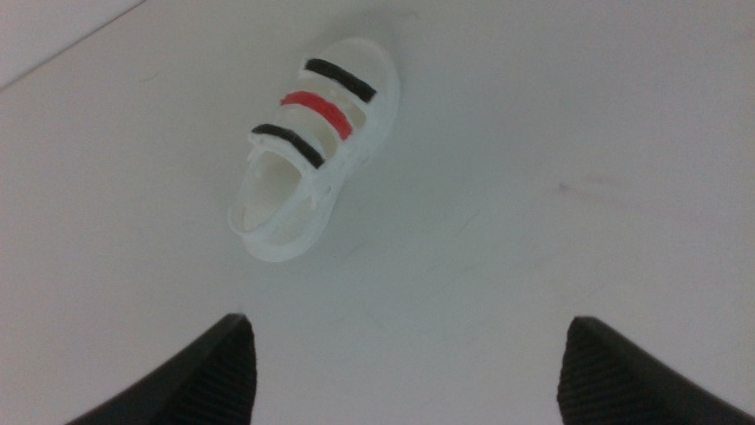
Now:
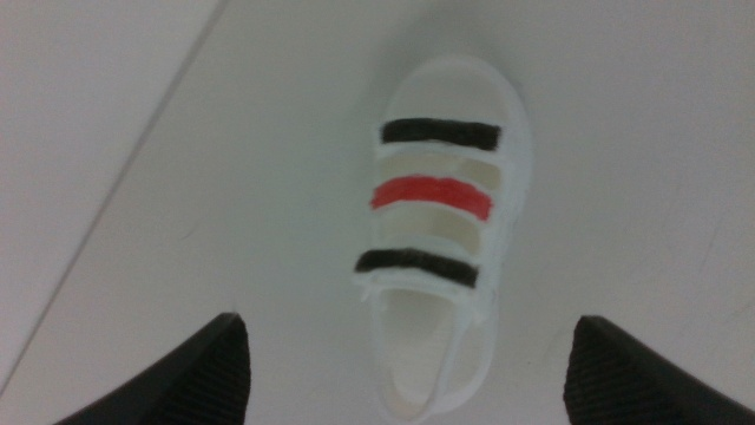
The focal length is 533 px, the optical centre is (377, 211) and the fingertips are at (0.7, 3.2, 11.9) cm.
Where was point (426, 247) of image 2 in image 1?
[301, 135]
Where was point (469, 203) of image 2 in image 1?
[338, 124]
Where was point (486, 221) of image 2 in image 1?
[344, 141]
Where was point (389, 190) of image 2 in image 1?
[296, 96]
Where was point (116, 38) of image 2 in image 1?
out of view
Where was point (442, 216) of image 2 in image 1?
[320, 125]
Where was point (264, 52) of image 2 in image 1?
out of view
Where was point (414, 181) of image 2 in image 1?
[313, 96]
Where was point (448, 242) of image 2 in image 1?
[316, 140]
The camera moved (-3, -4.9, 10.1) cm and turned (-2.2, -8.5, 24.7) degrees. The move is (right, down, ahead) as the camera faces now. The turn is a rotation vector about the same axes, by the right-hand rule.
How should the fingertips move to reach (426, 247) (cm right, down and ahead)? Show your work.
Same point in image 1: (301, 135)
Lens distortion: small
Without the rotation = (301, 135) rotated by (2.2, 8.5, -24.7) degrees = (349, 138)
Parallax in y = 138 - 247 = -109 px
Pixels from centre = 138 - 211 = -73 px
Depth = (focal length * move down - pixels from centre * move ahead) / parallax = (533 * (-4.9) - (-73) * 10.1) / (-109) = (-2611.7 - (-737.3)) / (-109) = -1874.4 / (-109) = 17.2 cm
Right of the camera = (x - centre x) * depth / focal length = (426 - 377) * 17.2 / 533 = 1.6 cm
Down from the camera = (y - centre y) * depth / focal length = (247 - 211) * 17.2 / 533 = 1.2 cm
From the fingertips = (right, down, depth) - fingertips = (1.6, 1.2, 17.2) - (0.7, 3.2, 11.9) = (0.9, -2.0, 5.3) cm
Between the fingers? no
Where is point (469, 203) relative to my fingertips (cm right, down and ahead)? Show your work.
Same point in image 1: (338, 124)
Lens distortion: small
Without the rotation = (338, 124) rotated by (2.2, 8.5, -24.7) degrees = (378, 111)
Parallax in y = 111 - 203 = -92 px
Pixels from centre = 111 - 211 = -100 px
Depth = (focal length * move down - pixels from centre * move ahead) / parallax = (533 * (-4.9) - (-100) * 10.1) / (-92) = (-2611.7 - (-1010)) / (-92) = -1601.7 / (-92) = 17.4 cm
Right of the camera = (x - centre x) * depth / focal length = (469 - 377) * 17.4 / 533 = 3.0 cm
Down from the camera = (y - centre y) * depth / focal length = (203 - 211) * 17.4 / 533 = -0.3 cm
From the fingertips = (right, down, depth) - fingertips = (3.0, -0.3, 17.4) - (0.7, 3.2, 11.9) = (2.3, -3.5, 5.5) cm
Between the fingers? no
